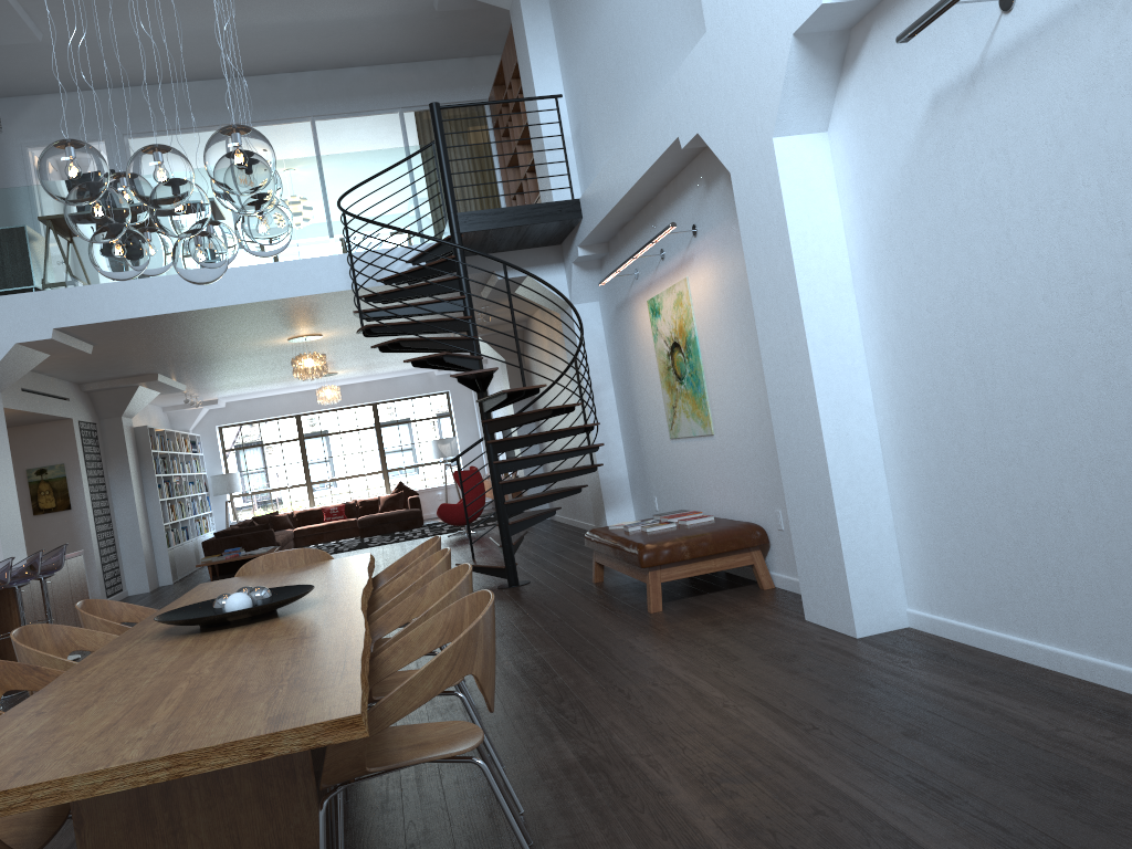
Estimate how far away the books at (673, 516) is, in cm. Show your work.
Opposite edges: (653, 517), (694, 511)
Real size ≈ 32.8 cm
Size in the image = √((694 - 653)² + (517 - 511)²) = 41 px
Focal length ≈ 980 px
Depth = focal length · real size / size in the image = 980 · 32.8 / 41 = 784.0 cm
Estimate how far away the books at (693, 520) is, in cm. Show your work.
Opposite edges: (677, 523), (714, 517)
Real size ≈ 27.6 cm
Size in the image = √((714 - 677)² + (523 - 517)²) = 37 px
Depth = focal length · real size / size in the image = 980 · 27.6 / 37 = 731.0 cm
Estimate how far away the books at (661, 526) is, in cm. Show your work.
Opposite edges: (641, 529), (676, 524)
Real size ≈ 26.0 cm
Size in the image = √((676 - 641)² + (529 - 524)²) = 35 px
Depth = focal length · real size / size in the image = 980 · 26.0 / 35 = 728.0 cm
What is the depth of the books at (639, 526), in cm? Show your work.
Opposite edges: (623, 528), (657, 522)
Real size ≈ 25.8 cm
Size in the image = √((657 - 623)² + (528 - 522)²) = 35 px
Depth = focal length · real size / size in the image = 980 · 25.8 / 35 = 722.4 cm
